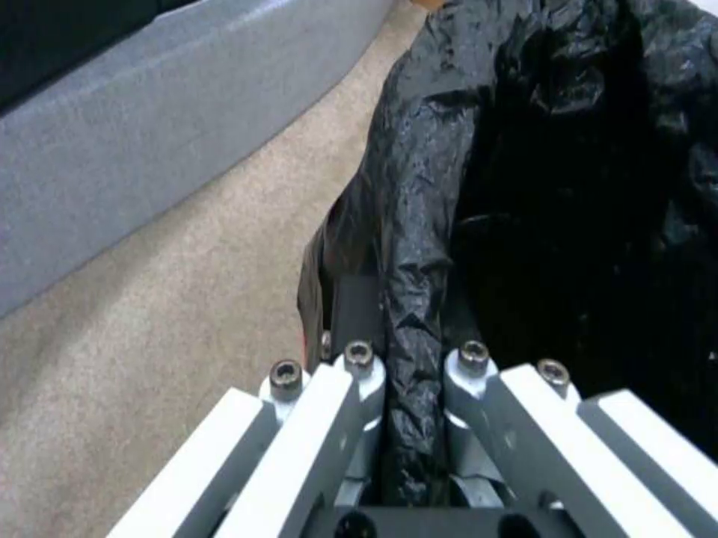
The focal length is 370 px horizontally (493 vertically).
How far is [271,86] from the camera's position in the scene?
21.29 inches

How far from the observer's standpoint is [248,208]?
0.545 metres

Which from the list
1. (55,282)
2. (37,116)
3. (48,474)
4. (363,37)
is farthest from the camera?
(363,37)

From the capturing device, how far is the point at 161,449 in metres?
0.387

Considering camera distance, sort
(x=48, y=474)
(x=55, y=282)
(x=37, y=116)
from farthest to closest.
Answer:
(x=55, y=282) > (x=48, y=474) > (x=37, y=116)

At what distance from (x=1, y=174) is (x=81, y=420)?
0.196 m

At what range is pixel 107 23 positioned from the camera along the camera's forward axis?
1.088 ft

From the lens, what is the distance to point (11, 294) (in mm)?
396

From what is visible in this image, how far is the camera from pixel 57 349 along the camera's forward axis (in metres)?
0.406

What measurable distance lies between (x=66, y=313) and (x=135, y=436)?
148 mm

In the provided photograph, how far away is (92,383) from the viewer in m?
0.399

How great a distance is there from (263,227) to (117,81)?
0.740ft

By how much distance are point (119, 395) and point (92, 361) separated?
0.046 meters

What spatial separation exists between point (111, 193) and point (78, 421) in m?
0.193

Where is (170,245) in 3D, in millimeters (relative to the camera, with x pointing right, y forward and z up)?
(-255, 491, 22)

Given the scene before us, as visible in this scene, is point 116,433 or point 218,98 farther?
point 218,98

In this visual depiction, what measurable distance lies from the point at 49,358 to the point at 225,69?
0.322m

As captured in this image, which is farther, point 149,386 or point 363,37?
point 363,37

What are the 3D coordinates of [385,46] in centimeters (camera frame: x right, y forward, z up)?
(6.1, 80.4, 36.6)

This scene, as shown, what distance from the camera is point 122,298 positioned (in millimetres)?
447

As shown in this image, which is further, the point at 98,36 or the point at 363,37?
the point at 363,37

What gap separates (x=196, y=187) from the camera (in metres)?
0.528

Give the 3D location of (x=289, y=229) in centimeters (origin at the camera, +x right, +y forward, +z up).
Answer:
(-10.2, 54.5, 4.2)
